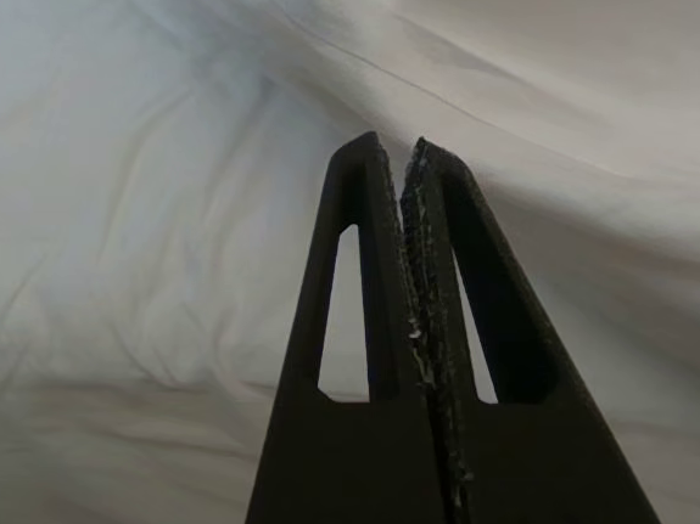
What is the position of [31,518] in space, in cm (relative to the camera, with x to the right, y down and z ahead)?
(-14.8, 11.8, 37.2)

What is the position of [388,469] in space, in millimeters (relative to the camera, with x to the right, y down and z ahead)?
(4, 20, 78)

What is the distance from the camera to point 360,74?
19.0 cm

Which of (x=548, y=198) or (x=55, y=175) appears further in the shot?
(x=55, y=175)

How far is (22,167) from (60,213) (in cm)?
2.8

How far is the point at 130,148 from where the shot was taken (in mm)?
302

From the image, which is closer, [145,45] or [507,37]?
[507,37]

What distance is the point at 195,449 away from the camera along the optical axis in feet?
1.020

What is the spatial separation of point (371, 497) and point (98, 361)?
22.7 centimetres

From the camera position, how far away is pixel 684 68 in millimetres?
197

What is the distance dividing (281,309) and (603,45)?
0.139 meters

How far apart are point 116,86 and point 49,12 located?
0.071 meters

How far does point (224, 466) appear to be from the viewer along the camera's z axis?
1.036 feet

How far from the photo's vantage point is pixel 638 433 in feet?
0.879

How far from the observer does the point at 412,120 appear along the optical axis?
190mm

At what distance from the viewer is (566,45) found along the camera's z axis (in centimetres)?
19.3

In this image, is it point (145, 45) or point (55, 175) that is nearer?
point (55, 175)

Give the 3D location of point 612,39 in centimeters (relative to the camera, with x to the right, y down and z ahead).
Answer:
(6.5, -5.5, 19.2)

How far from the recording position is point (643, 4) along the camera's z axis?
7.29 inches

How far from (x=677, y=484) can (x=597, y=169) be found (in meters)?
0.141

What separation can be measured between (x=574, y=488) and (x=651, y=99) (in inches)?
5.84

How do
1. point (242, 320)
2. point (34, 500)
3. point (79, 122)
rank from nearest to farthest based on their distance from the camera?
point (242, 320) < point (79, 122) < point (34, 500)

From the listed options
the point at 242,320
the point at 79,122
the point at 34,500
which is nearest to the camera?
the point at 242,320
